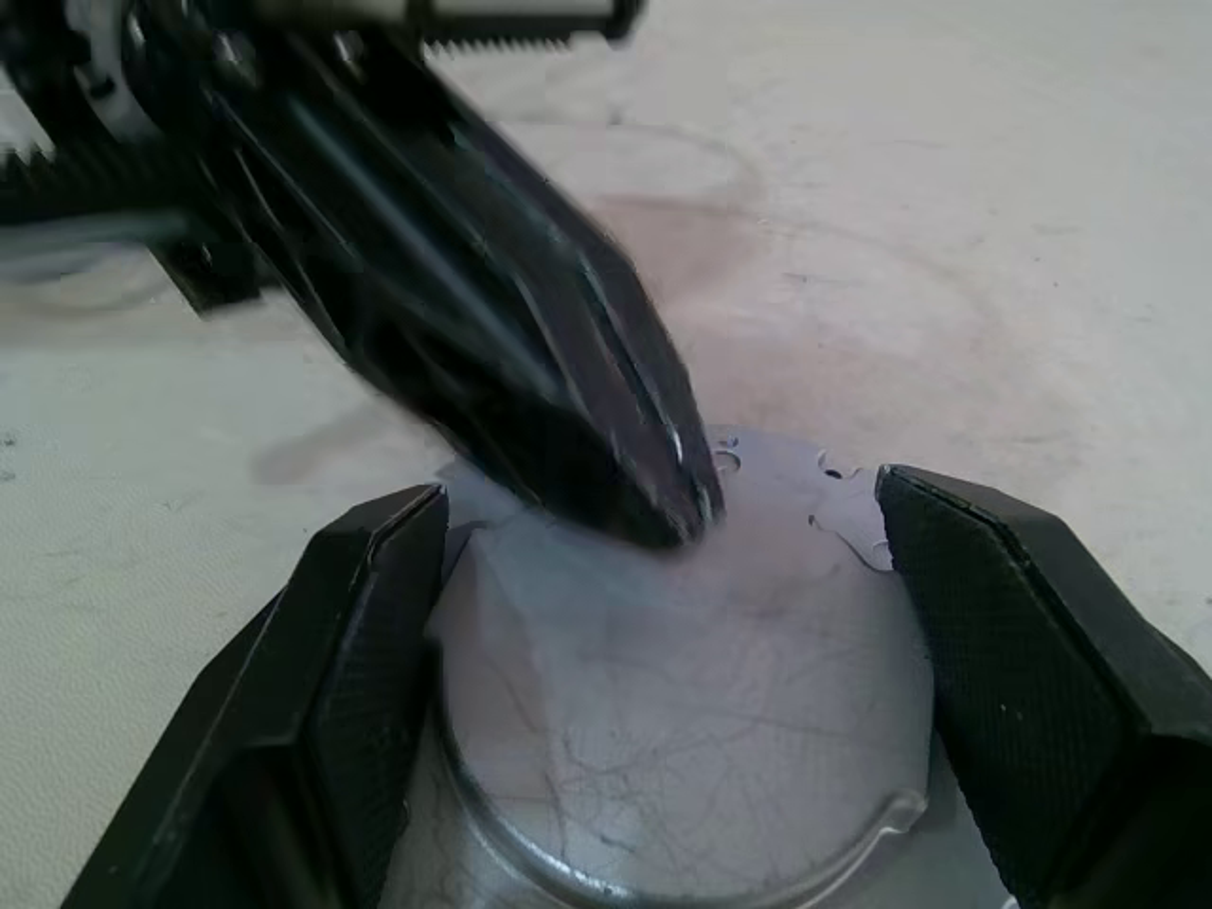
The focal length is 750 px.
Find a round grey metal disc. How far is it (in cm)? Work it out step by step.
Position in the image: (692, 728)
Endpoints: (446, 697), (923, 652)
Apparent span = sqrt((923 - 446)^2 + (697 - 652)^2) = 479 px
Physical span ≈ 5.5 cm
Depth = focal length * physical span / apparent span = 750 * 5.5 / 479 = 8.6 cm
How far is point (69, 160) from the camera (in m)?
0.103
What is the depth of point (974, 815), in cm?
7.6
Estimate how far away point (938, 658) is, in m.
0.084
